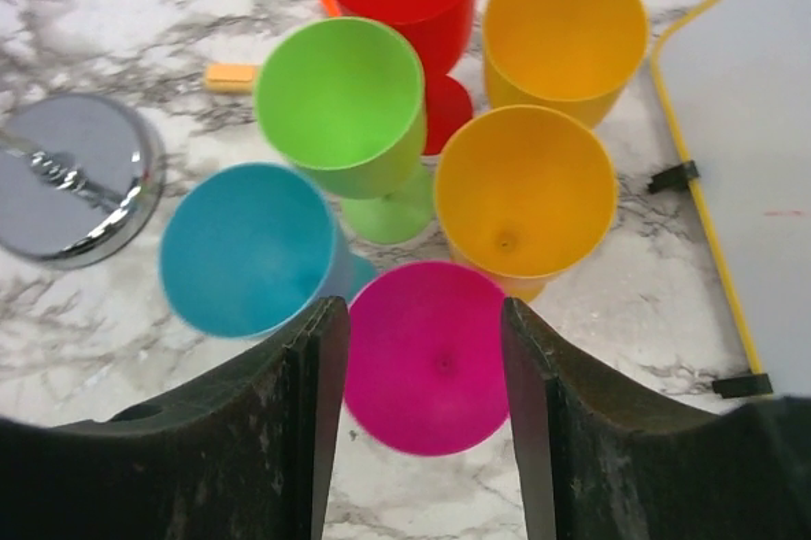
The yellow marker located at (x=223, y=77) sits 372mm from the gripper's fingertips.
